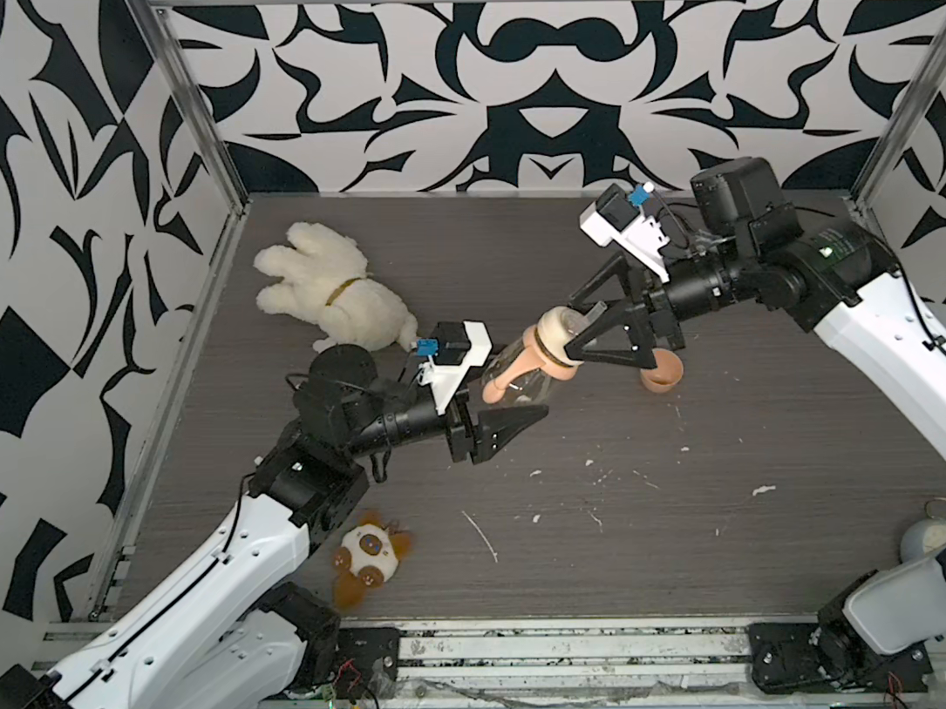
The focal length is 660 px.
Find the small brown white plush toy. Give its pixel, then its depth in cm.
(370, 555), 80.5 cm
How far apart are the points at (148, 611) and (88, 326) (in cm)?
53.3
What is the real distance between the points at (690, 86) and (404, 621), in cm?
89.2
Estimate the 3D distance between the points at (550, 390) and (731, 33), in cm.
68.1
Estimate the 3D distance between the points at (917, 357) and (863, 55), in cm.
76.6
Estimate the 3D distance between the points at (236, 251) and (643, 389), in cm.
73.7
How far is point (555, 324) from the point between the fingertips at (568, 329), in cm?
1.7
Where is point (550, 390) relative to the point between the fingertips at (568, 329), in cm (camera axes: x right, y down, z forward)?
-1.7, 6.3, 2.1
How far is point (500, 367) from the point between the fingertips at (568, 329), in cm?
10.7
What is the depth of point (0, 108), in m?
0.72
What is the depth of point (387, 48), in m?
1.04
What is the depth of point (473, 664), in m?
0.77
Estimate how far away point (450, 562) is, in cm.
82.9
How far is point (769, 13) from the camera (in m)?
0.99
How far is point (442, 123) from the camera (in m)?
1.15
